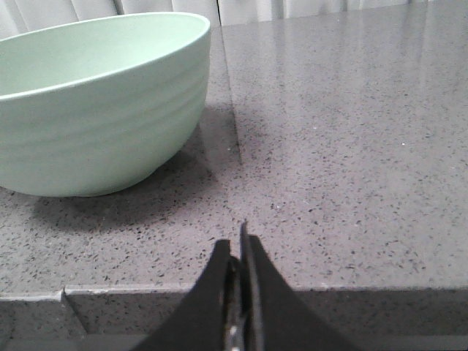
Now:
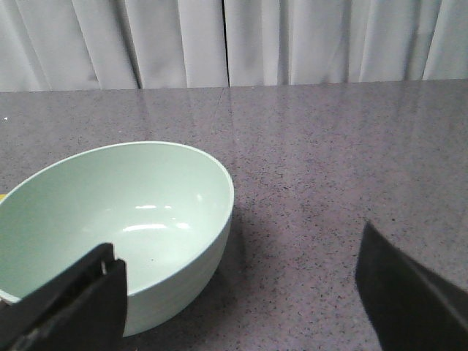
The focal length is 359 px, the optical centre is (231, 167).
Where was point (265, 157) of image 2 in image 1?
[259, 67]
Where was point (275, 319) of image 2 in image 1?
[269, 180]
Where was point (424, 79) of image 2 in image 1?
[430, 1]
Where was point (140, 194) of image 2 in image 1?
hidden
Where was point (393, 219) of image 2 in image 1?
[406, 94]
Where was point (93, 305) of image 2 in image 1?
on the gripper
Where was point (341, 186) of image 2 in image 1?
[344, 78]
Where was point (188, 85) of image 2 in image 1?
hidden
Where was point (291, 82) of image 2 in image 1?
[286, 17]
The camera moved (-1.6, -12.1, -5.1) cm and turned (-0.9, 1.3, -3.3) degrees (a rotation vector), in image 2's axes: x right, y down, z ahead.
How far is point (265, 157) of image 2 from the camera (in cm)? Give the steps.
Match in image 1: (259, 67)
Lens distortion: small
Without the rotation = (259, 67) rotated by (0.9, -1.3, 3.3) degrees = (257, 63)
Shift in y = 63 - 157 = -94 px
Pixels from centre = 63 - 167 = -104 px
Depth = (focal length * move down - pixels from centre * move ahead) / shift = (359 * (-12.1) - (-104) * (-5.1)) / (-94) = (-4343.9 - 530.4) / (-94) = -4874.3 / (-94) = 51.9 cm
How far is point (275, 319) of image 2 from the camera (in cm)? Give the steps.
Match in image 1: (269, 180)
Lens distortion: small
Without the rotation = (269, 180) rotated by (0.9, -1.3, 3.3) degrees = (260, 176)
Shift in y = 176 - 319 = -143 px
Pixels from centre = 176 - 167 = 9 px
Depth = (focal length * move down - pixels from centre * move ahead) / shift = (359 * (-12.1) - 9 * (-5.1)) / (-143) = (-4343.9 - (-45.9)) / (-143) = -4298 / (-143) = 30.1 cm
